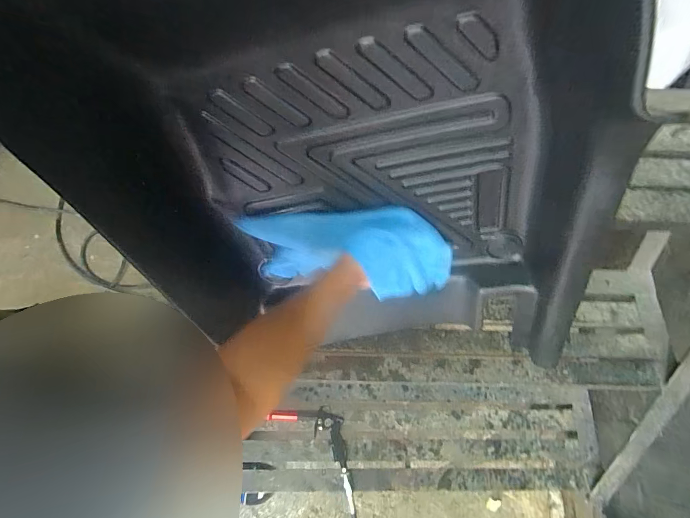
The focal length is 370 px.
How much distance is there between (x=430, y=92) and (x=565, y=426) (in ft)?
3.264

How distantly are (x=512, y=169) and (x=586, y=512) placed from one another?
1.238m

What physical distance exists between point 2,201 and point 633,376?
2024 millimetres

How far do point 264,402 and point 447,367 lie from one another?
48.2 cm

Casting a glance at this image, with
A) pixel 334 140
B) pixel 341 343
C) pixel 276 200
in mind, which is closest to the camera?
pixel 334 140

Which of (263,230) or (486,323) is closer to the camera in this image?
(263,230)

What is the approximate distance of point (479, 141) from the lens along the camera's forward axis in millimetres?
469

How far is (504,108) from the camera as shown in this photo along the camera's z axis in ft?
1.422

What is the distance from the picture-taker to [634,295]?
2.713 ft

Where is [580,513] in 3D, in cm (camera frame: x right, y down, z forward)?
(73.6, 79.7, 115.0)

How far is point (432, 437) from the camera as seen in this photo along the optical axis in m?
0.969

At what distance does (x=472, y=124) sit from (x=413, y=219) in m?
0.156

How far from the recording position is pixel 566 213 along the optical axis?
0.514 meters

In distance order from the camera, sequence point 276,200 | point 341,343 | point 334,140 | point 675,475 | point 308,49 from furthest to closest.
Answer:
1. point 675,475
2. point 341,343
3. point 276,200
4. point 334,140
5. point 308,49

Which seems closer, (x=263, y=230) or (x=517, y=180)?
(x=517, y=180)

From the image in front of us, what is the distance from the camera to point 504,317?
0.799 meters

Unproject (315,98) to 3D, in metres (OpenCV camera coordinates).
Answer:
(-0.036, -0.194, 0.443)

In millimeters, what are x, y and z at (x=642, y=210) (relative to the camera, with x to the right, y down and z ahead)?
(464, -76, 572)

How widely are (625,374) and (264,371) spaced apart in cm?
78.6

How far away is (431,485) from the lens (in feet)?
3.029

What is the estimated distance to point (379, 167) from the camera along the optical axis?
507 millimetres

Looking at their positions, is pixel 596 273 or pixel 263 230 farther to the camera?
pixel 596 273

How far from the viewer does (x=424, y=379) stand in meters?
0.736
